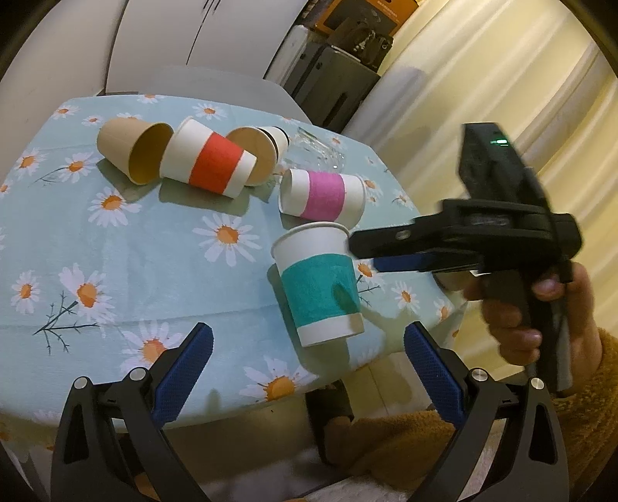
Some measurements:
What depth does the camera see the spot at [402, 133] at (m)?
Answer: 0.924
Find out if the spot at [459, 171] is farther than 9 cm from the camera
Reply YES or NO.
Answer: YES
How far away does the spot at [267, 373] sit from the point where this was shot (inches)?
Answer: 6.8
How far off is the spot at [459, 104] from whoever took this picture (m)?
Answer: 0.717
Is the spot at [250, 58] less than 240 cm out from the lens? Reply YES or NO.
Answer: YES
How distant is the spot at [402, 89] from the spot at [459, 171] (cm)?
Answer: 100.7
